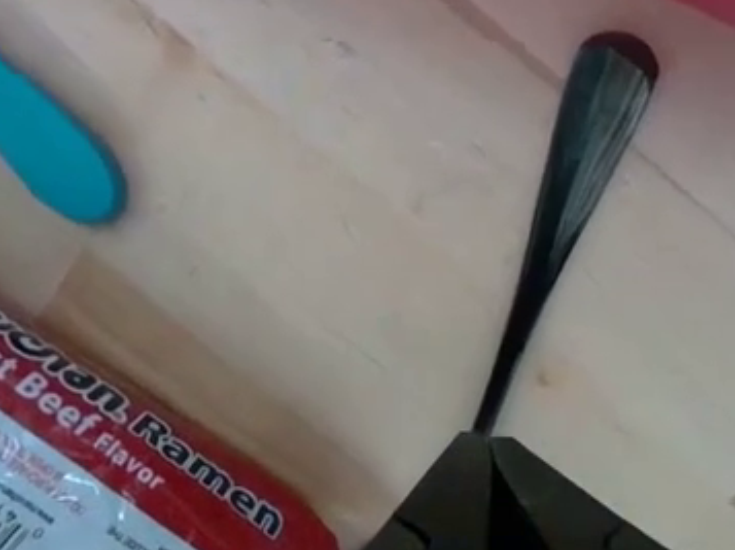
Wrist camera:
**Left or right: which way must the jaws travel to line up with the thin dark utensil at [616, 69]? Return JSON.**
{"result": "right"}

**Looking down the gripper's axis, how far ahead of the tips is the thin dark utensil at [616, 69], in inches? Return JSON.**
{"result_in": 2.0}

